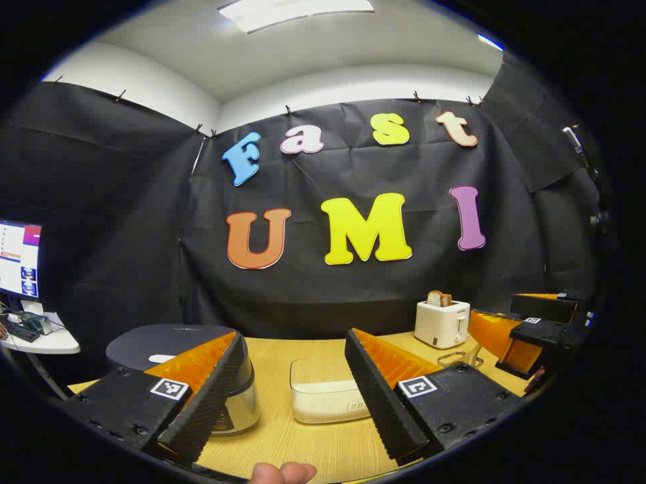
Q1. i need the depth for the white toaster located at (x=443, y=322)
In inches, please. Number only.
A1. 21.6

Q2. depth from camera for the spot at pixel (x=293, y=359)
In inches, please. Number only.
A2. 22.8

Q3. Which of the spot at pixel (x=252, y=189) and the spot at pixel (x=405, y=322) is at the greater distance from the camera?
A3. spot at pixel (x=252, y=189)

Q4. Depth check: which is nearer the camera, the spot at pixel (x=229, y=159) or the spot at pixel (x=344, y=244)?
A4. spot at pixel (x=344, y=244)

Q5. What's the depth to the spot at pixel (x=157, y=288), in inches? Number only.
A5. 30.0

